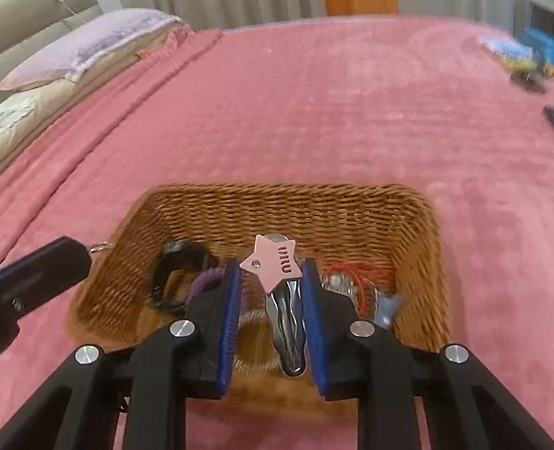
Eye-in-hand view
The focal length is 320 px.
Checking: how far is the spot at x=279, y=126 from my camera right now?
around 48.0 cm
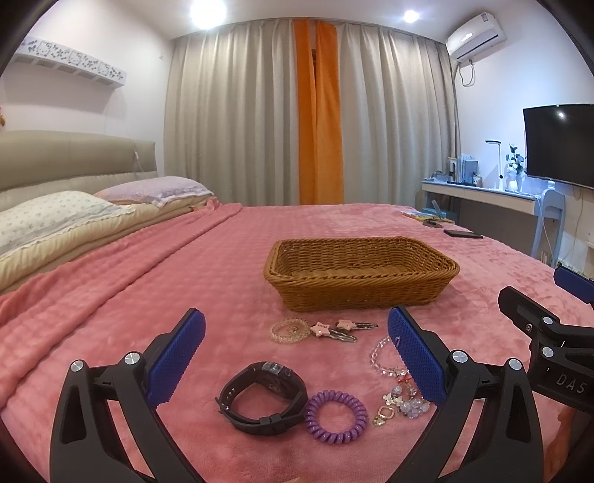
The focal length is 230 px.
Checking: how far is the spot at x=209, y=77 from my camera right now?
around 170.7 cm
